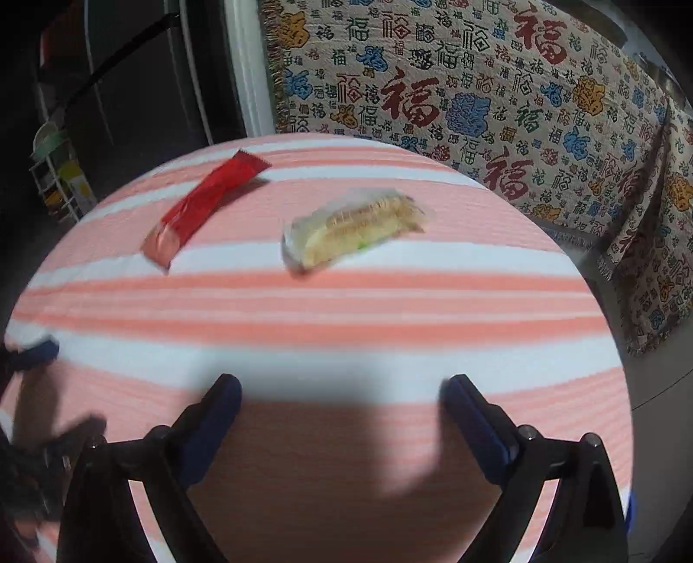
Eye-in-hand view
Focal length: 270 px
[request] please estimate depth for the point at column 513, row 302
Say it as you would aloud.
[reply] fourteen centimetres
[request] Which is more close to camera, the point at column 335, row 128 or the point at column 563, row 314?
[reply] the point at column 563, row 314
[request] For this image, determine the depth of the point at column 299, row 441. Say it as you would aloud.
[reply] ten centimetres
